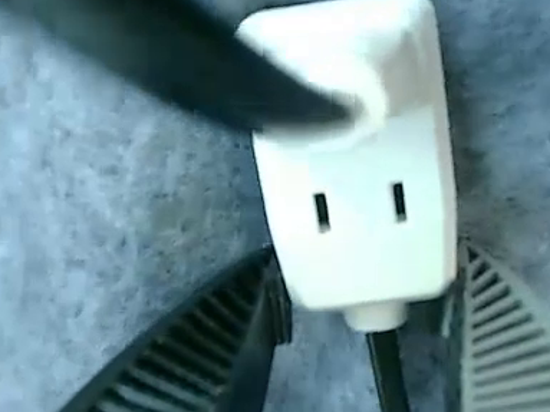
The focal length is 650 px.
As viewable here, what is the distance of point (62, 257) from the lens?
14.1 cm

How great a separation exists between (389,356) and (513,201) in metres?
0.036

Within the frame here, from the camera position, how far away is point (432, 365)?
0.128 m

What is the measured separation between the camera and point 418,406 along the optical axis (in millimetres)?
131

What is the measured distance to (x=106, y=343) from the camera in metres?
0.144

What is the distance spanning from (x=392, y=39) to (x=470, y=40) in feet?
0.081

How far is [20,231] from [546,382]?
10.7cm

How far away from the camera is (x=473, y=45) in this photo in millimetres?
109

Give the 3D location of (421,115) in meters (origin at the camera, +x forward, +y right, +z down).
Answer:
(0.096, 0.022, -0.014)

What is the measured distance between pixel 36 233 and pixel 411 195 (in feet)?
0.269

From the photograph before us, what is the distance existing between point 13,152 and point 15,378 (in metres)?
0.051

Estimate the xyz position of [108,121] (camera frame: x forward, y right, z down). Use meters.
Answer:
(0.131, -0.033, -0.017)

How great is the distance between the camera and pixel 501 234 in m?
0.116

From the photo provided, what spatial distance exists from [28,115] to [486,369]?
9.9 cm

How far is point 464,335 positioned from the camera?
9.7 centimetres

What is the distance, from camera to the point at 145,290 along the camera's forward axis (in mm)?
138

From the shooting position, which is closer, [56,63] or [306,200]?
[306,200]

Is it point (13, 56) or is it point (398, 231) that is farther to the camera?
point (13, 56)

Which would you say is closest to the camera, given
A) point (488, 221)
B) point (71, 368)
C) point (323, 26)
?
point (323, 26)

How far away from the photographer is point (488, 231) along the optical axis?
0.384 ft

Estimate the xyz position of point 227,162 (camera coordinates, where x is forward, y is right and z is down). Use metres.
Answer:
(0.126, -0.009, -0.008)

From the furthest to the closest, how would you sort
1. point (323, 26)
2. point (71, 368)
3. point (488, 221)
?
point (71, 368)
point (488, 221)
point (323, 26)
